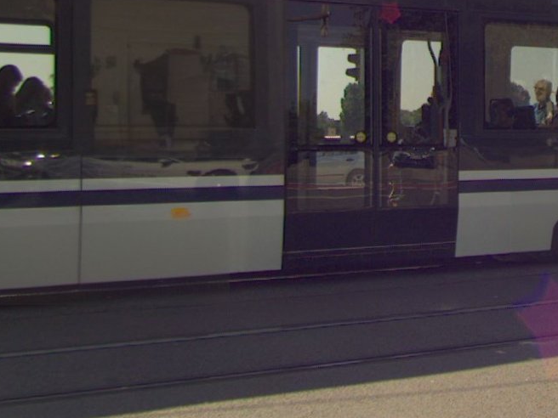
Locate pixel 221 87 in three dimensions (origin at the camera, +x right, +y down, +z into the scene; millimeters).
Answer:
(-483, -1043, 7622)

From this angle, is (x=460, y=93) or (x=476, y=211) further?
(x=460, y=93)

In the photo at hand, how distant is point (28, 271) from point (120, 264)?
673 millimetres

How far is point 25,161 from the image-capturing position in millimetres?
7224

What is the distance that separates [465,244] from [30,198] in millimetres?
3957

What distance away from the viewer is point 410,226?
810 centimetres

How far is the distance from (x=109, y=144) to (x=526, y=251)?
4526 mm

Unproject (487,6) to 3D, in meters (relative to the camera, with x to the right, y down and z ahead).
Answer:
(2.07, -1.94, 8.07)

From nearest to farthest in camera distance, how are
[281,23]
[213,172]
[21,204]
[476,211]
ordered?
1. [21,204]
2. [213,172]
3. [476,211]
4. [281,23]

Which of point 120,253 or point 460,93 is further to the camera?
point 460,93

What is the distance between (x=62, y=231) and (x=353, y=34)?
12.5 ft

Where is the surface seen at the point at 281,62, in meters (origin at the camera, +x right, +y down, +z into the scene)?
(0.03, -1.62, 9.81)

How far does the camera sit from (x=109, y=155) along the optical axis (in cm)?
731

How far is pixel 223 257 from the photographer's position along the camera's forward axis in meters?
7.68

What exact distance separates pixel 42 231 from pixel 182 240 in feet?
3.53

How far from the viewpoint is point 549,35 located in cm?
1066

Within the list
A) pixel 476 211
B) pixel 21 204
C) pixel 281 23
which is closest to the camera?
pixel 21 204

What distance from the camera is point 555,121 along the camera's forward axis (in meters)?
8.48

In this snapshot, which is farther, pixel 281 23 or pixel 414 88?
pixel 281 23

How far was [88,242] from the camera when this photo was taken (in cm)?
743

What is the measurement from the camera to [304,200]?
7.77 metres

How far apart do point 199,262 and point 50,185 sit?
133 cm

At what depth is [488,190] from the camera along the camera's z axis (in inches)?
327
